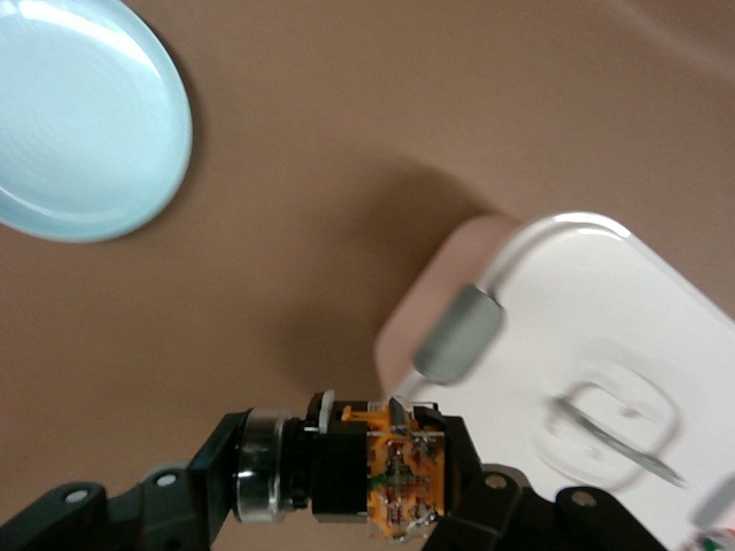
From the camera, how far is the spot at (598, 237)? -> 27.8 centimeters.
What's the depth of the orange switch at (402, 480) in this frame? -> 13.3 centimeters.
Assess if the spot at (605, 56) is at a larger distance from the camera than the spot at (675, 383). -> Yes.
